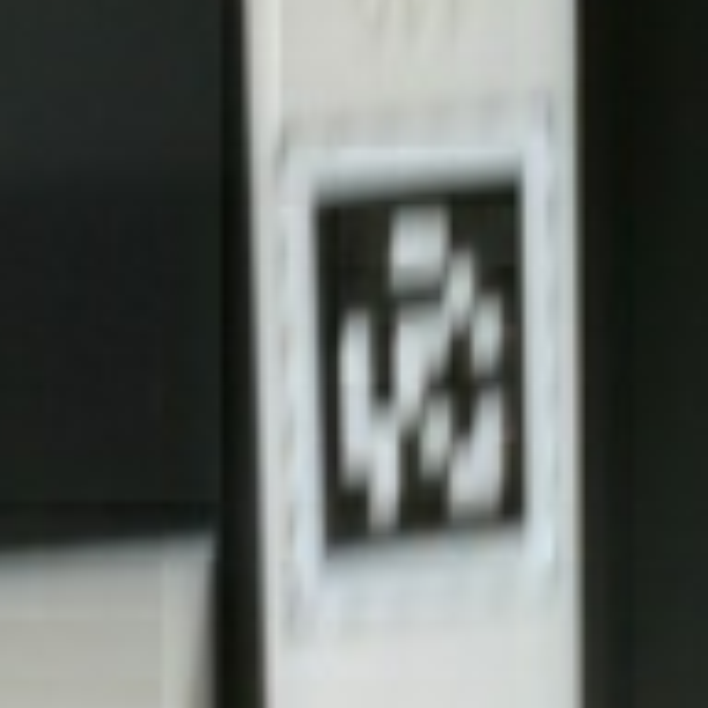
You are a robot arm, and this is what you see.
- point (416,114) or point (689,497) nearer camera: point (416,114)
